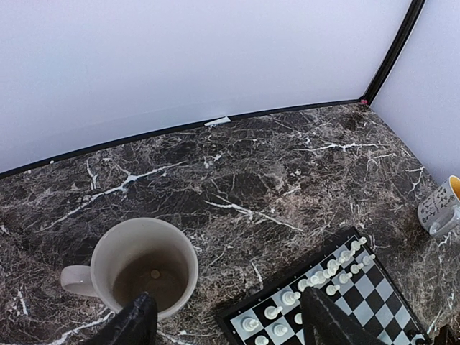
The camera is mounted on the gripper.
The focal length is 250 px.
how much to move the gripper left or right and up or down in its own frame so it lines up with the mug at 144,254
The gripper should go 9.3cm left and 10.4cm down.
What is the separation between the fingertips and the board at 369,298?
The gap is 34.3cm.
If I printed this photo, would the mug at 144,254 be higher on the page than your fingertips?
Yes.
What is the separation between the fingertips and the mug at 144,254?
The gap is 19.7cm.
